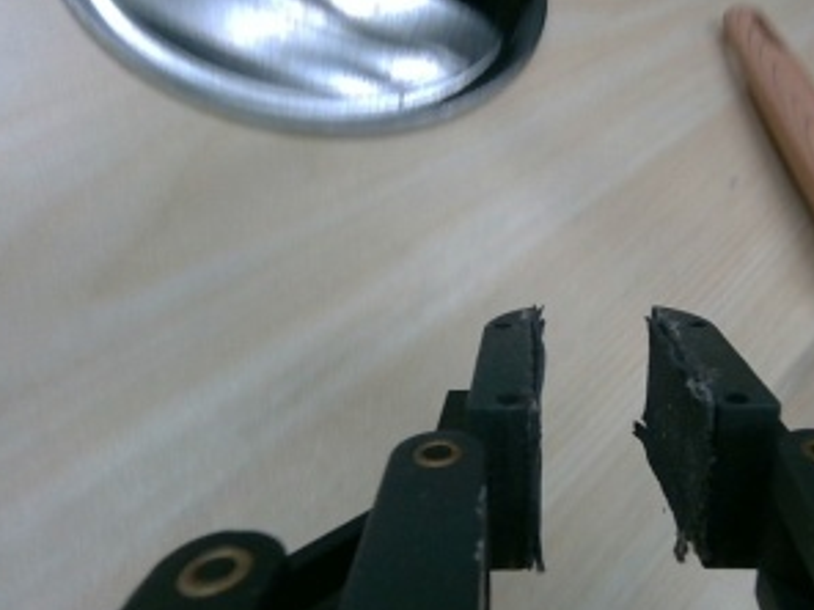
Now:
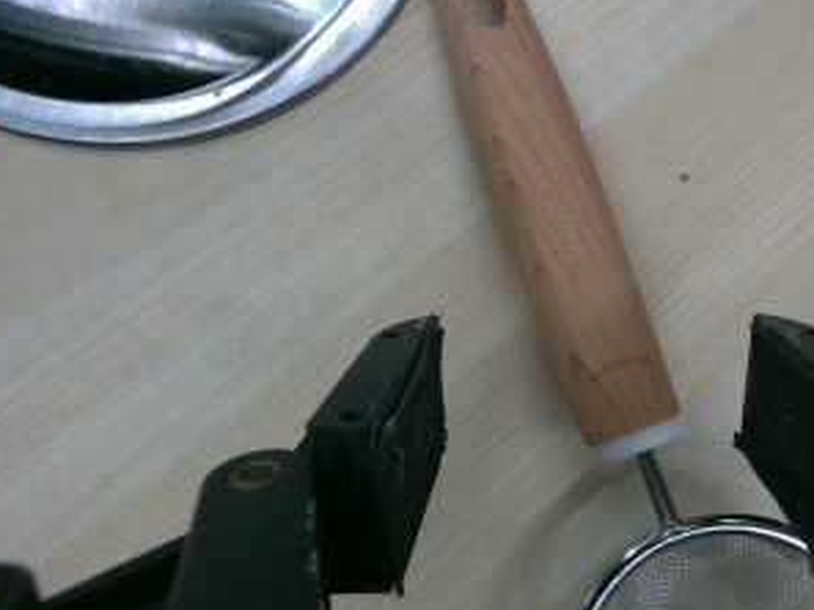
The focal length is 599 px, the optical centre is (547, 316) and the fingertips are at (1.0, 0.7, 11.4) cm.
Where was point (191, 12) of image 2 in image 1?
[399, 30]
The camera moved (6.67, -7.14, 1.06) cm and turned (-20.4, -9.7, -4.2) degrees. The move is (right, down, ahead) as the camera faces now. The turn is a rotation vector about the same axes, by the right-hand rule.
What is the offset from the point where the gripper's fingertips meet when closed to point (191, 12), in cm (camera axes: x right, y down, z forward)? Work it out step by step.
Match in image 1: (399, 30)
Lens distortion: small
Without the rotation = (399, 30) rotated by (20.4, 9.7, 4.2) degrees = (513, -298)
Shift in x = 513 - 191 = 322 px
Pixels from centre = 513 - 547 = -34 px
Depth = (focal length · move right - pixels from centre · move ahead) / shift = (599 · 6.67 - (-34) · 1.06) / 322 = (3995.33 - (-36.04)) / 322 = 4031.37 / 322 = 12.5 cm
Right of the camera = (x - centre x) · depth / focal length = (191 - 547) · 12.5 / 599 = -7.4 cm
Down from the camera = (y - centre y) · depth / focal length = (12 - 316) · 12.5 / 599 = -6.3 cm
From the fingertips = (right, down, depth) - fingertips = (-7.4, -6.3, 12.5) - (1.0, 0.7, 11.4) = (-8.4, -7.0, 1.1) cm
Between the fingers? no
